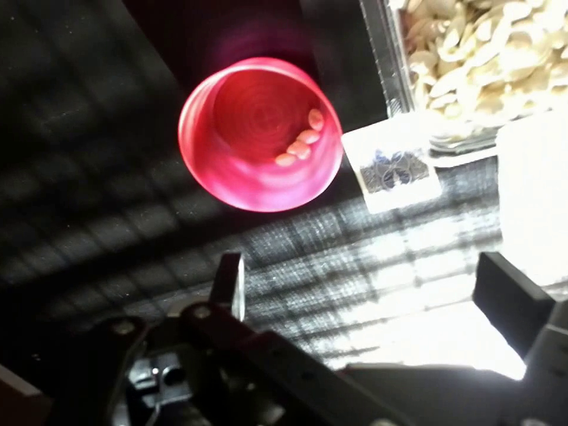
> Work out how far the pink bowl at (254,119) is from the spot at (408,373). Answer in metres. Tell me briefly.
Approximately 0.295 meters.
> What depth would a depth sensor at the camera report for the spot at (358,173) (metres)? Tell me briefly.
Estimated at 0.388 meters.
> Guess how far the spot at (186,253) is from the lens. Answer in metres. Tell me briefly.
0.475 meters or so.
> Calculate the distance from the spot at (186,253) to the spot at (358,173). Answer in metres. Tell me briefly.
roughly 0.210 meters
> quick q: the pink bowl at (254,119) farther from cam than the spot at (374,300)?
No.
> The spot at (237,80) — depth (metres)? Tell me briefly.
0.340 meters, roughly.
